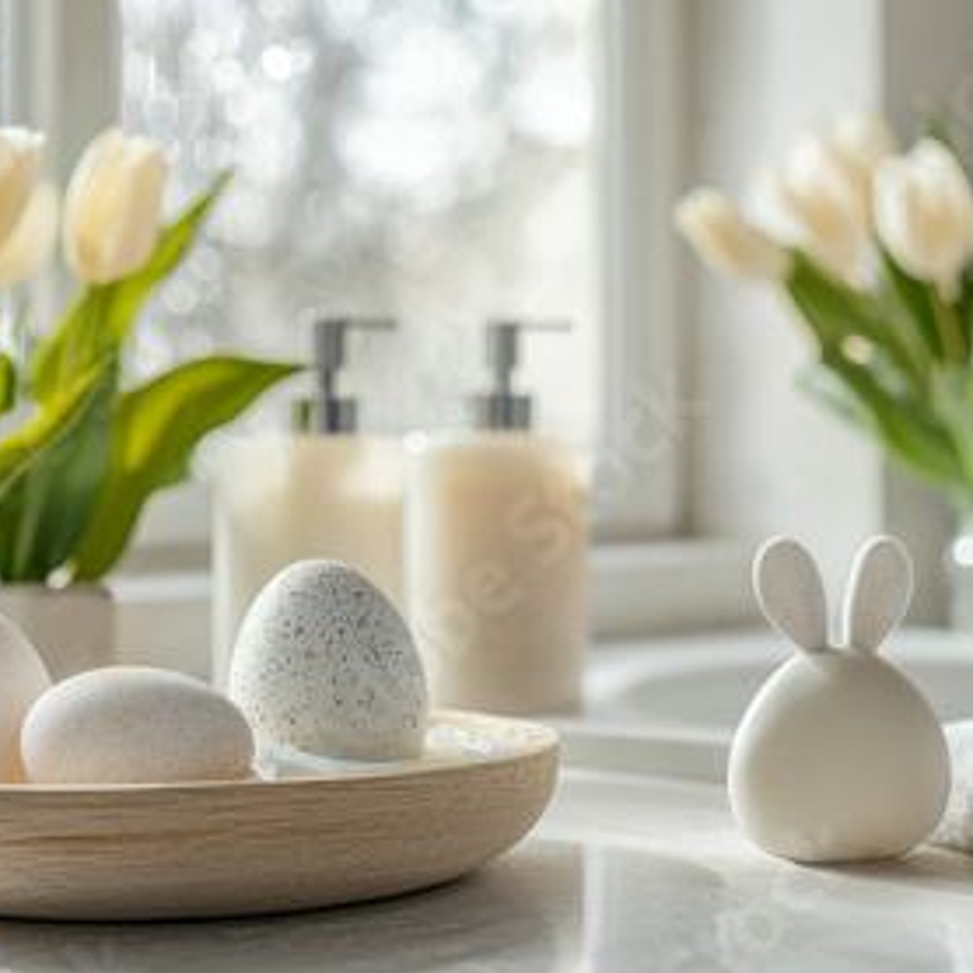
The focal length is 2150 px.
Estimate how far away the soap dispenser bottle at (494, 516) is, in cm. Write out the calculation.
Endpoints: (496, 320), (494, 713)
True span ≈ 20.9 cm
Apparent span = √((496 − 494)² + (713 − 320)²) = 393 px
Depth = focal length × true span / apparent span = 2150 × 20.9 / 393 = 114.3 cm
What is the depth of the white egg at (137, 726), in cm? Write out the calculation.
Endpoints: (19, 739), (253, 733)
True span ≈ 7.5 cm
Apparent span = √((253 − 19)² + (739 − 733)²) = 234 px
Depth = focal length × true span / apparent span = 2150 × 7.5 / 234 = 68.9 cm
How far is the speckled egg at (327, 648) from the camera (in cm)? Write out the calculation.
Endpoints: (224, 690), (429, 691)
True span ≈ 7.1 cm
Apparent span = √((429 − 224)² + (691 − 690)²) = 205 px
Depth = focal length × true span / apparent span = 2150 × 7.1 / 205 = 74.5 cm
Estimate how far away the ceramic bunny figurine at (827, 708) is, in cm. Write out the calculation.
Endpoints: (873, 536), (873, 860)
True span ≈ 12.0 cm
Apparent span = 860 − 536 = 324 px
Depth = focal length × true span / apparent span = 2150 × 12.0 / 324 = 79.6 cm
